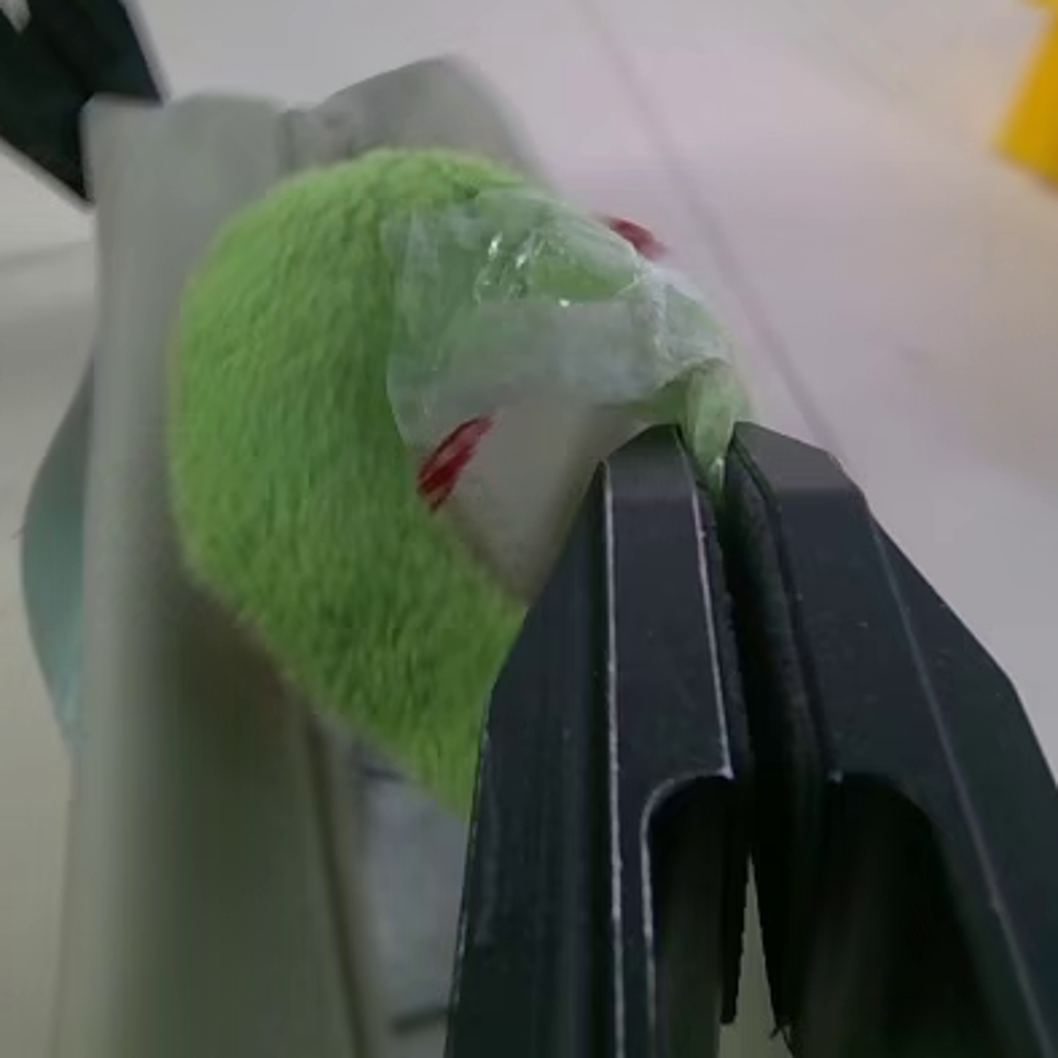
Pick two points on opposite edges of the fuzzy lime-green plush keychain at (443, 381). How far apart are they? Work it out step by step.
True size ≈ 5.3 cm
Edge pixels: (258, 638), (568, 209)
Apparent size = √((568 - 258)² + (638 - 209)²) = 529 px
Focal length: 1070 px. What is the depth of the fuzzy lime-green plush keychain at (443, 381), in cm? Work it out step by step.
Depth = focal length × true size / apparent size = 1070 × 5.3 / 529 = 10.7 cm
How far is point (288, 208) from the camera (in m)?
0.112
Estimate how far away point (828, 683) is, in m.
0.062
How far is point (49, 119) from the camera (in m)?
0.189
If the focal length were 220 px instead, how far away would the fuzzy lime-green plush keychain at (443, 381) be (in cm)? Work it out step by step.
Depth = focal length × true size / apparent size = 220 × 5.3 / 529 = 2.2 cm
